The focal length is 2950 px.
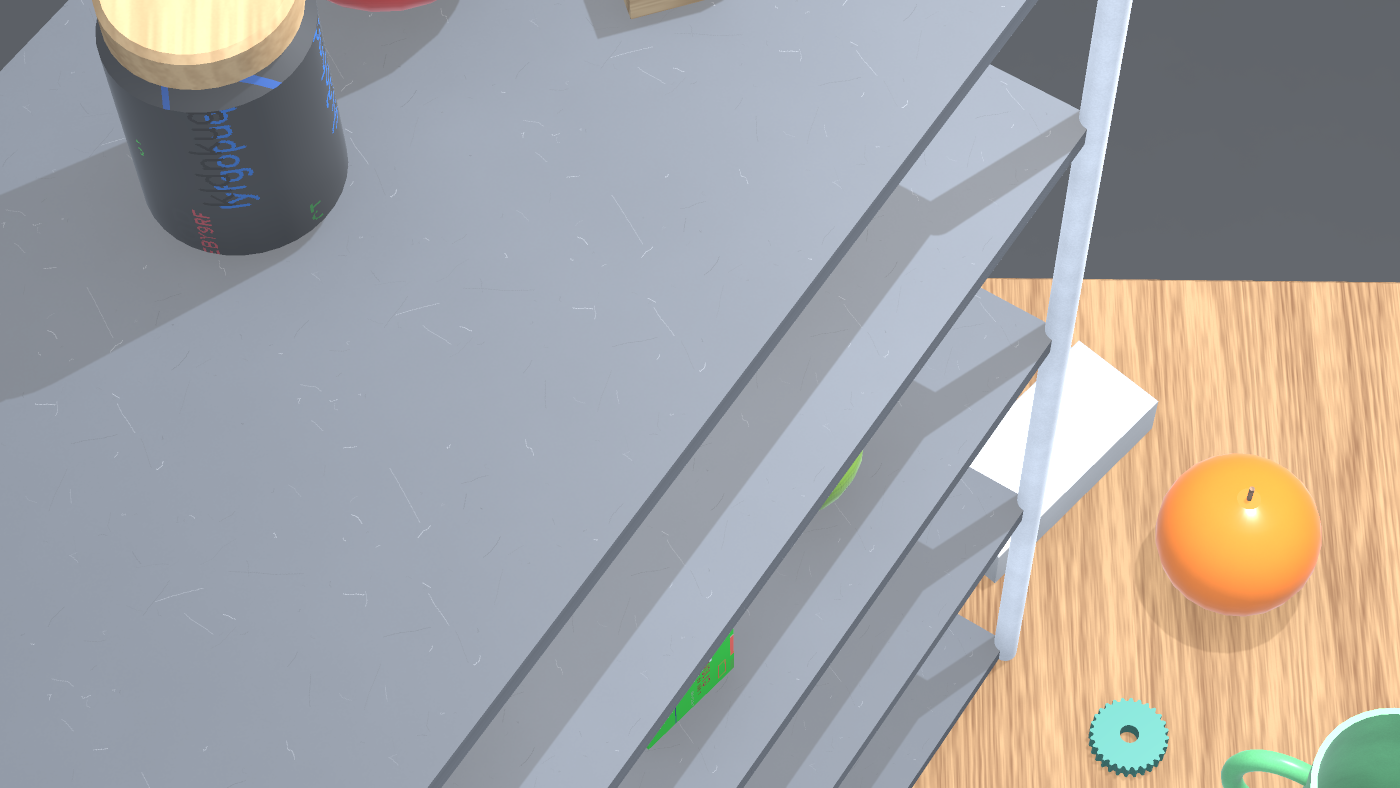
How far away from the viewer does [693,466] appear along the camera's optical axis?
98.7cm

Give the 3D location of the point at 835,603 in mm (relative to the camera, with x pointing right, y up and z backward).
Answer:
(52, -80, -1122)

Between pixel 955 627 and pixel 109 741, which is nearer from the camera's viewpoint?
pixel 109 741

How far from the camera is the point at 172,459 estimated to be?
2.708ft

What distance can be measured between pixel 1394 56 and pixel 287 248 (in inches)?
73.47

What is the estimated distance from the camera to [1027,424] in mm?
1471

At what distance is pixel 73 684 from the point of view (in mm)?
791

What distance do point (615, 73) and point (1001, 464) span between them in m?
0.610

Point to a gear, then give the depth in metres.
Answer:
[1124,751], 1.403 metres

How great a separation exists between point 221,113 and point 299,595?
0.434 ft

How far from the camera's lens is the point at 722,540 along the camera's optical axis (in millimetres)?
973

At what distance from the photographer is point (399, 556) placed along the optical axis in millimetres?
809

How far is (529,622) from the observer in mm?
798

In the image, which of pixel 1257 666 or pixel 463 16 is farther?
pixel 1257 666

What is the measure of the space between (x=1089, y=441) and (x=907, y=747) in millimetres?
183

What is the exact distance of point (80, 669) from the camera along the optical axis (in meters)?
0.793

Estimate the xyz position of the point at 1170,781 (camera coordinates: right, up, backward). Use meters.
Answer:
(0.224, -0.185, -1.404)

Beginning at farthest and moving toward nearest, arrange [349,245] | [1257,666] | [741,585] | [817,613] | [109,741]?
[1257,666] > [817,613] > [741,585] > [349,245] > [109,741]
